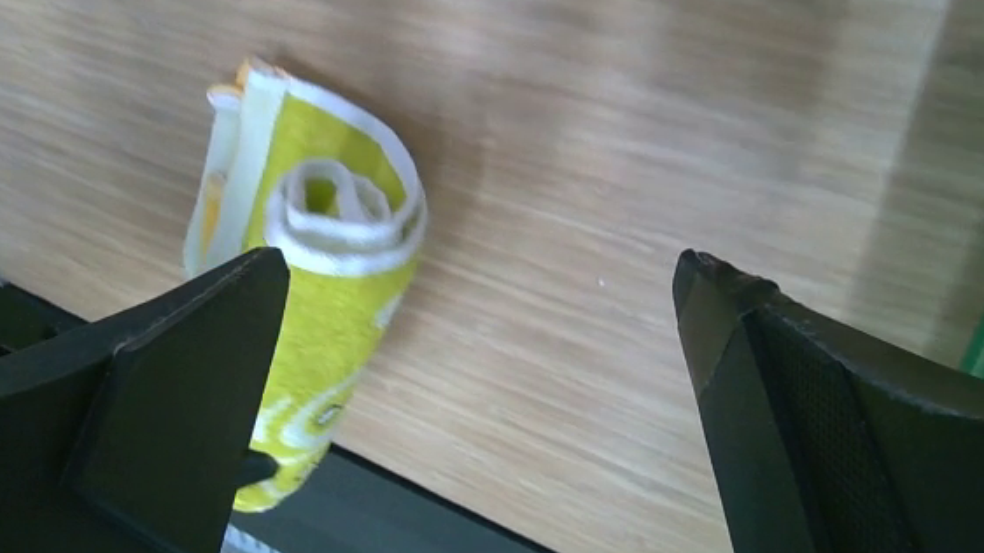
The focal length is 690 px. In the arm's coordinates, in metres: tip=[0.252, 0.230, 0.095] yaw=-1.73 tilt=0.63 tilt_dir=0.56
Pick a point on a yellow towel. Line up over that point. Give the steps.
Yellow towel: pixel (309, 179)
Going straight down, the gripper lands at: (593, 148)
Error right in the picture: about -0.086 m
Error up in the picture: about -0.014 m
Picture right, in the arm's axes = (cos(yaw), sin(yaw)) = (cos(-1.73), sin(-1.73)) = (-0.159, -0.987)
Picture up, in the arm's axes = (-sin(yaw), cos(yaw)) = (0.987, -0.159)
Move = error right * picture right + error up * picture up = -0.086 * (-0.159, -0.987) + (-0.014) * (0.987, -0.159) = (0.000, 0.087) m
Goal = tip + move = (0.252, 0.230) + (0.000, 0.087) = (0.252, 0.317) m
Length of the move = sqrt(0.000^2 + 0.087^2) = 0.087 m
Lined up already (within 0.02 m)? 0.087 >= 0.02, so no
